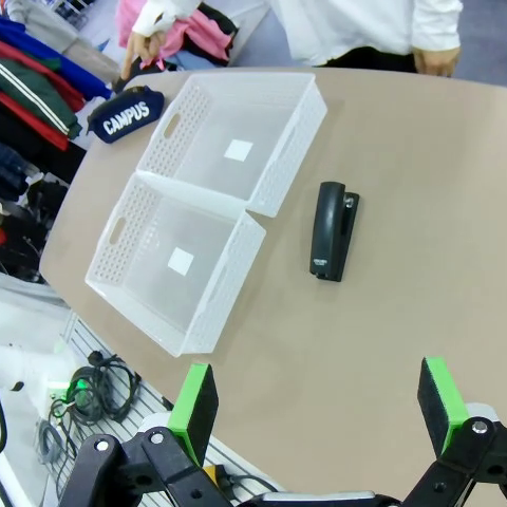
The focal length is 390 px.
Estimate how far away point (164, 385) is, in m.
0.550
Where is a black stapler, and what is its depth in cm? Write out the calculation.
Location: (336, 206)
Opposite edges: (322, 279), (341, 184)
Size in the image = sqrt((341 - 322)^2 + (279 - 184)^2) = 97 px
Real size ≈ 11.6 cm
Distance from the camera = focal length * real size / size in the image = 390 * 11.6 / 97 = 46.6 cm
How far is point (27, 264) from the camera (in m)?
2.129
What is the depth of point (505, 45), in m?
1.448
